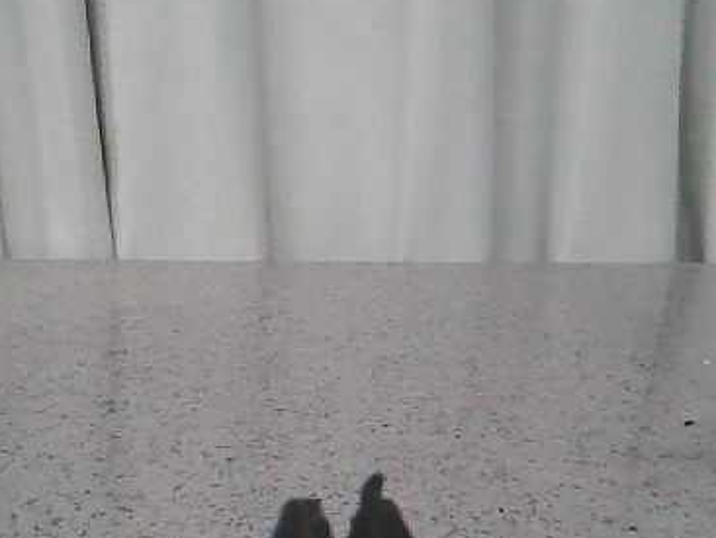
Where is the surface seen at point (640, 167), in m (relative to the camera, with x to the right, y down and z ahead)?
(0.197, -0.071, 0.679)

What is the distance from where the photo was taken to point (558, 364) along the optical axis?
48.8 centimetres

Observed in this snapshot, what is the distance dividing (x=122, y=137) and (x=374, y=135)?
16.9cm

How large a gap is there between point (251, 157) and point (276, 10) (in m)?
0.100

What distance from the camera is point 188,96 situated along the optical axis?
63.1 centimetres

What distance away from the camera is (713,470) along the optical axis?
38.2cm

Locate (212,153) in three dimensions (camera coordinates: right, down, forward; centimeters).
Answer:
(-9.7, -7.7, 64.2)

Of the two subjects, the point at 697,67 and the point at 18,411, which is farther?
the point at 697,67

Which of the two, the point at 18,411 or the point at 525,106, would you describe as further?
the point at 525,106

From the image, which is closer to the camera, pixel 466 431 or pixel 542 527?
pixel 542 527

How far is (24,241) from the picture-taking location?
65.1cm

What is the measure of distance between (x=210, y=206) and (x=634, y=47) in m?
0.304

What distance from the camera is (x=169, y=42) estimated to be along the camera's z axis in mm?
621

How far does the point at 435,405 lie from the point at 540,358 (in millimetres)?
87

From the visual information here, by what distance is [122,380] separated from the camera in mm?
451

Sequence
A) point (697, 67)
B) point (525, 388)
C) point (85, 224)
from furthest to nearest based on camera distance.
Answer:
point (697, 67), point (85, 224), point (525, 388)

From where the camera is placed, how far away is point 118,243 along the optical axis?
653mm

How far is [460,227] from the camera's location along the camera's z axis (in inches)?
26.39

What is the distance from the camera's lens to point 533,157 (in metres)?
0.679

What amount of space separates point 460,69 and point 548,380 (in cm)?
25.3

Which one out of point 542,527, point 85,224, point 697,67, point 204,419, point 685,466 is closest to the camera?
point 542,527

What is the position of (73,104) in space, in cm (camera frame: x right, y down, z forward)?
(-18.3, -10.5, 62.2)

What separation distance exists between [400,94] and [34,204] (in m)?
0.256
